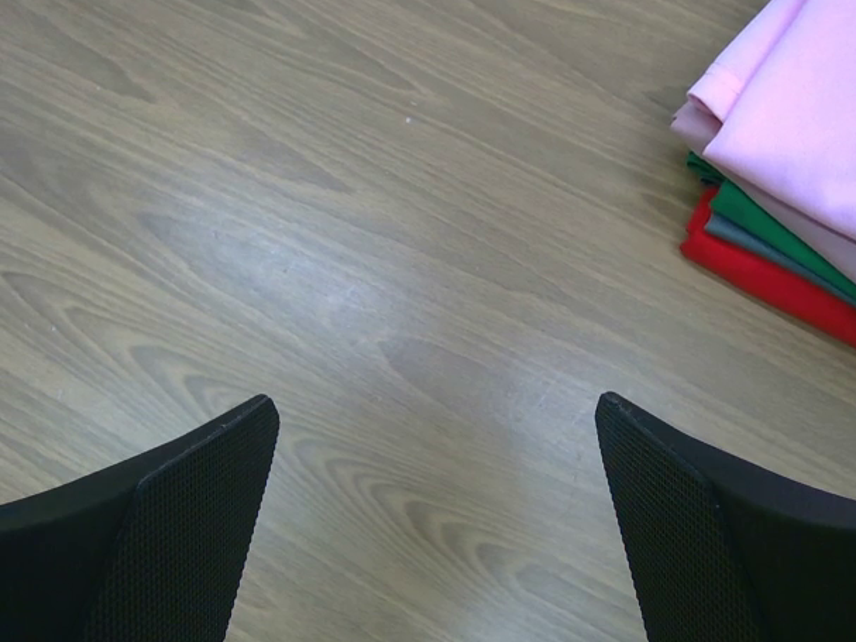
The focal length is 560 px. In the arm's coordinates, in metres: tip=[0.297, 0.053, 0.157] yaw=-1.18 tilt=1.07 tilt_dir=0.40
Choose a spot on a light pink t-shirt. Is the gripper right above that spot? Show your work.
Light pink t-shirt: pixel (832, 119)
Going straight down, the gripper lands at: (449, 424)
Gap right in the picture: about 0.160 m
Gap up in the picture: about 0.117 m
Picture right, in the arm's axes = (cos(yaw), sin(yaw)) = (cos(-1.18), sin(-1.18)) = (0.381, -0.925)
Picture up, in the arm's axes = (-sin(yaw), cos(yaw)) = (0.925, 0.381)
Move = gap right * picture right + gap up * picture up = 0.160 * (0.381, -0.925) + 0.117 * (0.925, 0.381) = (0.169, -0.103) m
New position = tip + move = (0.297, 0.053) + (0.169, -0.103) = (0.466, -0.050) m
Length of the move = sqrt(0.169^2 + (-0.103)^2) = 0.198 m
Lined up (within 0.02 m)? 0.198 >= 0.02, so no
